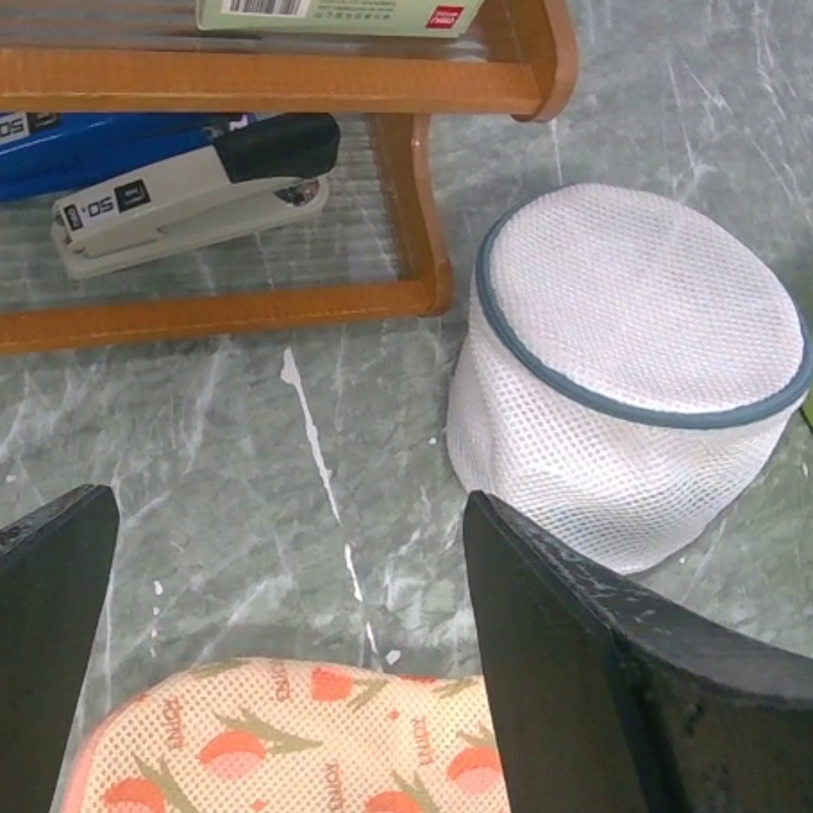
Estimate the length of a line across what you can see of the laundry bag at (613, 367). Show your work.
Real span ≈ 15.8 cm
Edge pixels: (472, 286), (768, 457)
Apparent span = sqrt((768 - 472)^2 + (457 - 286)^2) = 342 px
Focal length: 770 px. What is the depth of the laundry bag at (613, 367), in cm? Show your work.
Distance = focal length * real span / apparent span = 770 * 15.8 / 342 = 35.6 cm
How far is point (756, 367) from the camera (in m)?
0.347
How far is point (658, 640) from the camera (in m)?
0.078
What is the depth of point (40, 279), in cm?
39.9
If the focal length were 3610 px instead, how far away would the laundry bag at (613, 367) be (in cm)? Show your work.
Distance = focal length * real span / apparent span = 3610 * 15.8 / 342 = 166.8 cm
